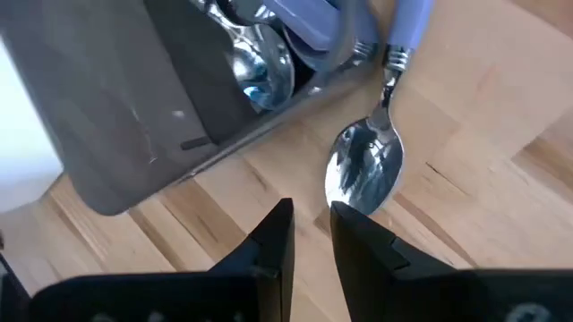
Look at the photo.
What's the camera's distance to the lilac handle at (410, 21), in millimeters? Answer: 114 millimeters
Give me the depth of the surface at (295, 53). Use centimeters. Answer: 14.4 centimeters
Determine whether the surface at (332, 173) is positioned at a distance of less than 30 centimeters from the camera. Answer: yes
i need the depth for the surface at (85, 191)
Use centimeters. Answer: 13.0 centimeters
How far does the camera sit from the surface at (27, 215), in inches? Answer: 14.4 inches
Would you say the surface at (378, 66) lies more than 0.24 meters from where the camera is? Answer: no
